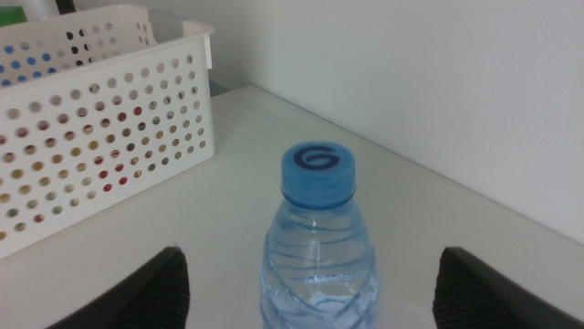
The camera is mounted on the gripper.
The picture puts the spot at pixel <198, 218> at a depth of 41.1 cm.
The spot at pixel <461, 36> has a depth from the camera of 36.9 cm.
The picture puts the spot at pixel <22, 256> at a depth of 36.7 cm.
